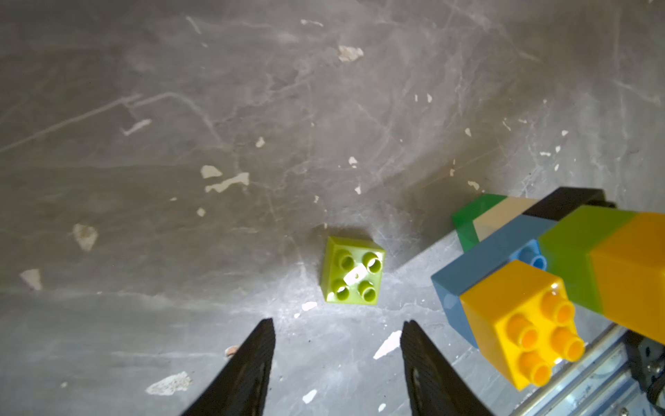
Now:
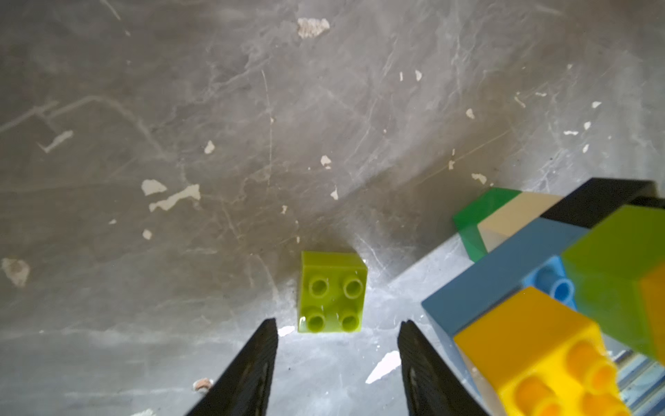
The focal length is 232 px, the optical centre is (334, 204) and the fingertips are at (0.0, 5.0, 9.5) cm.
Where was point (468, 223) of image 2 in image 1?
[463, 221]
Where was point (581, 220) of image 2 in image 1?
[552, 215]
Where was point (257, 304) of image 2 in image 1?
[287, 280]
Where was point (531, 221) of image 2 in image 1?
[515, 217]
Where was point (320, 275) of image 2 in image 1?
[348, 252]
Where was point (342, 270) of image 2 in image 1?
[366, 250]
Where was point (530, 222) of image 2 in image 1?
[514, 218]
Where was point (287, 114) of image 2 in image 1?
[325, 120]
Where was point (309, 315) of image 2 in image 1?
[337, 286]
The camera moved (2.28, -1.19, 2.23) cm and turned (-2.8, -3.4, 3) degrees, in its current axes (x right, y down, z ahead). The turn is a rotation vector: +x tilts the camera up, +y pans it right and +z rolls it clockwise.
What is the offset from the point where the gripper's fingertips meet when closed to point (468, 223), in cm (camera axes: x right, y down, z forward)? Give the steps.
In image 1: (463, 221)
Lens distortion: small
With the camera's turn undone = (463, 221) rotated by (2.8, 3.4, -3) degrees = (482, 203)
Shift in y = 203 - 223 = -20 px
Pixels from centre = 203 - 204 = -1 px
Depth = (focal length * move down - pixels from centre * move ahead) / shift = (232 * (-1.19) - (-1) * 2.23) / (-20) = (-276.08 - (-2.23)) / (-20) = -273.85 / (-20) = 13.7 cm
Right of the camera = (x - centre x) * depth / focal length = (468 - 334) * 13.7 / 232 = 7.9 cm
Down from the camera = (y - centre y) * depth / focal length = (223 - 204) * 13.7 / 232 = 1.1 cm
Offset = (right, down, depth) - fingertips = (7.9, 1.1, 13.7) - (0.0, 5.0, 9.5) = (7.9, -3.9, 4.2) cm
Is that point where the fingertips would close? no
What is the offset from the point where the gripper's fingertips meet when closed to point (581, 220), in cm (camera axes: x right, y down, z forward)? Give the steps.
In image 1: (552, 215)
Lens distortion: small
With the camera's turn undone = (552, 215) rotated by (2.8, 3.4, -3) degrees = (579, 191)
Shift in y = 191 - 220 = -29 px
Pixels from centre = 191 - 204 = -13 px
Depth = (focal length * move down - pixels from centre * move ahead) / shift = (232 * (-1.19) - (-13) * 2.23) / (-29) = (-276.08 - (-28.99)) / (-29) = -247.09 / (-29) = 8.5 cm
Right of the camera = (x - centre x) * depth / focal length = (581 - 334) * 8.5 / 232 = 9.0 cm
Down from the camera = (y - centre y) * depth / focal length = (220 - 204) * 8.5 / 232 = 0.6 cm
Offset = (right, down, depth) - fingertips = (9.0, 0.6, 8.5) - (0.0, 5.0, 9.5) = (9.0, -4.4, -1.0) cm
Is that point where the fingertips would close? no
